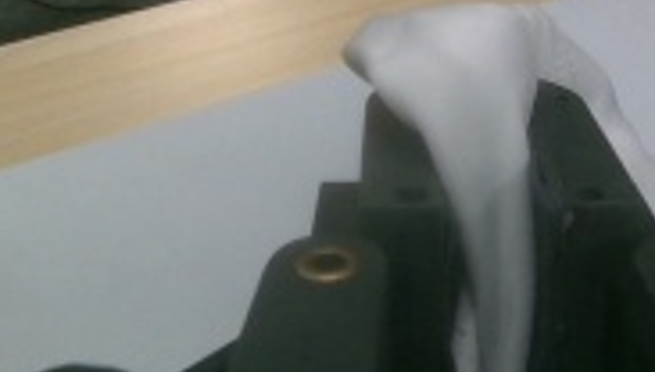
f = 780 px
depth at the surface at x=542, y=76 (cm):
11.4
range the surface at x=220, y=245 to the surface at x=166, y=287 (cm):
2.6
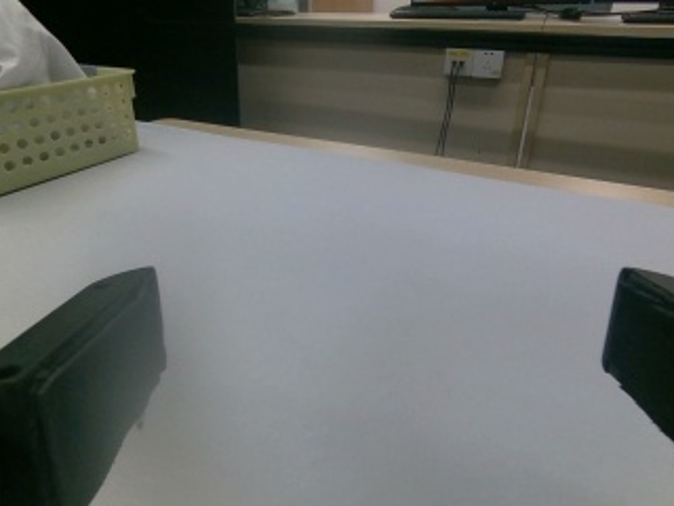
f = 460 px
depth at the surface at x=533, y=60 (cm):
132.6
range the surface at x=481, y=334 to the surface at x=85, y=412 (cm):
20.4
